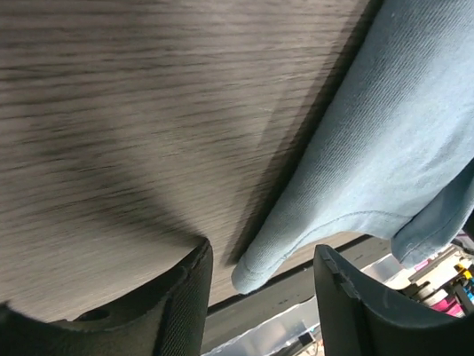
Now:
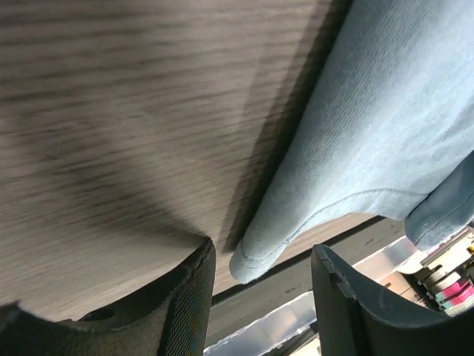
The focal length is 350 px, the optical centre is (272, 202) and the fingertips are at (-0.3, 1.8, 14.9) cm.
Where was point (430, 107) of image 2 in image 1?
[414, 144]
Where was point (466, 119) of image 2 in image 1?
[445, 153]
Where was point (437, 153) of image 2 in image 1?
[420, 181]
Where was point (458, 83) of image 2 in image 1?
[437, 126]
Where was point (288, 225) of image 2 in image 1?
[286, 243]
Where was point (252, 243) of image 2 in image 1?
[254, 258]
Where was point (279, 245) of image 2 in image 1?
[277, 260]
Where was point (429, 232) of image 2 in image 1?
[412, 251]
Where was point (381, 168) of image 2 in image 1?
[370, 193]
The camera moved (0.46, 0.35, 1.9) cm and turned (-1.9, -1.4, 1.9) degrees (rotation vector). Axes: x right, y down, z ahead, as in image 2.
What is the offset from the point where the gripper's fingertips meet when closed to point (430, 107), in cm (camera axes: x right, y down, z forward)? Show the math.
Match in image 1: (414, 144)
Lens distortion: small
Without the rotation = (414, 144) rotated by (1.9, 1.4, -1.9) degrees = (423, 126)
Disparity in y = 126 - 107 = 19 px
Pixels from centre = 126 - 202 = -76 px
Depth = (focal length * move down - pixels from centre * move ahead) / disparity = (350 * 0.35 - (-76) * 1.9) / 19 = (122.5 - (-144.4)) / 19 = 266.9 / 19 = 14.0 cm
Right of the camera = (x - centre x) * depth / focal length = (430 - 272) * 14.0 / 350 = 6.3 cm
Down from the camera = (y - centre y) * depth / focal length = (107 - 202) * 14.0 / 350 = -3.8 cm
From the fingertips = (right, down, depth) - fingertips = (6.3, -3.8, 14.0) - (-0.3, 1.8, 14.9) = (6.6, -5.6, -0.9) cm
Between the fingers? no
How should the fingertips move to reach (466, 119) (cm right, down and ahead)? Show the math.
Match in image 1: (445, 153)
Lens distortion: small
Without the rotation = (445, 153) rotated by (1.9, 1.4, -1.9) degrees = (455, 134)
Disparity in y = 134 - 119 = 15 px
Pixels from centre = 134 - 202 = -68 px
Depth = (focal length * move down - pixels from centre * move ahead) / disparity = (350 * 0.35 - (-68) * 1.9) / 15 = (122.5 - (-129.2)) / 15 = 251.7 / 15 = 16.8 cm
Right of the camera = (x - centre x) * depth / focal length = (466 - 272) * 16.8 / 350 = 9.3 cm
Down from the camera = (y - centre y) * depth / focal length = (119 - 202) * 16.8 / 350 = -4.0 cm
From the fingertips = (right, down, depth) - fingertips = (9.3, -4.0, 16.8) - (-0.3, 1.8, 14.9) = (9.6, -5.8, 1.9) cm
Between the fingers? no
